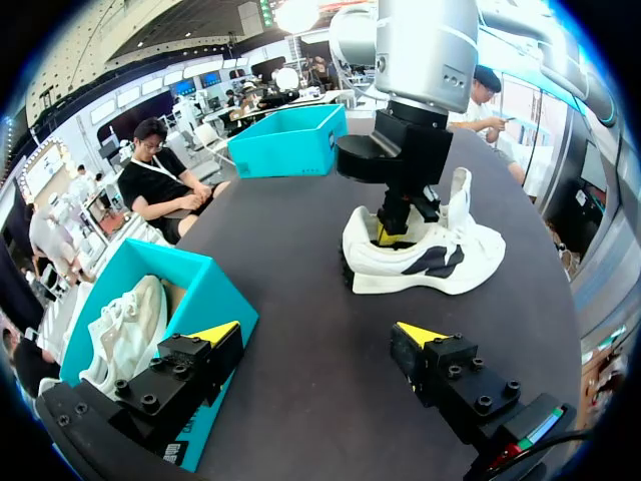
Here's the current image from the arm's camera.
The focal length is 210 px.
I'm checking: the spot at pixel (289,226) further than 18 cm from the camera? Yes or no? yes
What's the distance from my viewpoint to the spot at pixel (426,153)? The camera is 16.9 cm from the spot at pixel (426,153).
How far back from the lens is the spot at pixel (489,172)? Estimated at 48.8 cm.
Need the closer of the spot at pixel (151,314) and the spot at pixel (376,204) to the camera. The spot at pixel (151,314) is closer to the camera.
